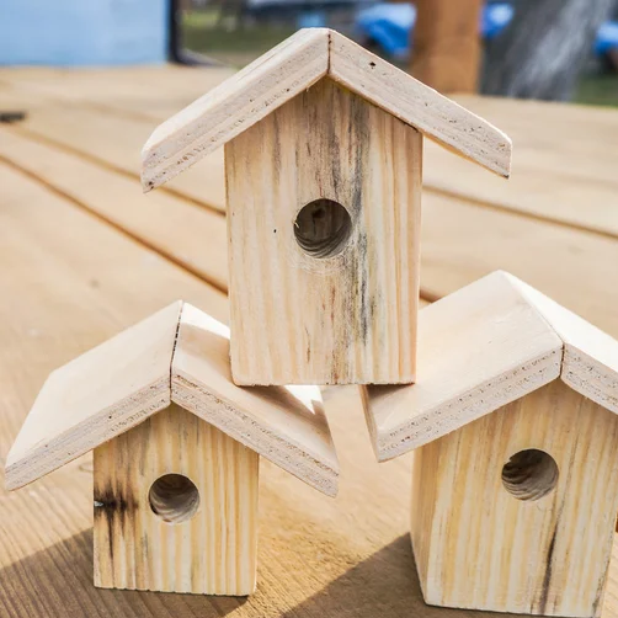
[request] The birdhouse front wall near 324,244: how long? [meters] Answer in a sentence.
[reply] Based on the photo, the length of the birdhouse front wall near 324,244 is estimated at 0.066 m.
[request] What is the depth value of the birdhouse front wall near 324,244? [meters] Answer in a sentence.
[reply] From the viewpoint of this photo, the birdhouse front wall near 324,244 is 0.345 m away.
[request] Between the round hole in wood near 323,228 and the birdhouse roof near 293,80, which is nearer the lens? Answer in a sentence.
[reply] For the birdhouse roof near 293,80 versus the round hole in wood near 323,228, closer to the camera is the birdhouse roof.
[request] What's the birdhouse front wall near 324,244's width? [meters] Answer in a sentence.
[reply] The birdhouse front wall near 324,244 is approximately 0.041 m in width.
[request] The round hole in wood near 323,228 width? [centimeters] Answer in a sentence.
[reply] The estimated width of the round hole in wood near 323,228 is 1.3 cm.
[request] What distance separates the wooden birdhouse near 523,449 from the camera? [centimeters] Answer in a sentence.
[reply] The wooden birdhouse near 523,449 appears at a camera distance of 33.3 cm.
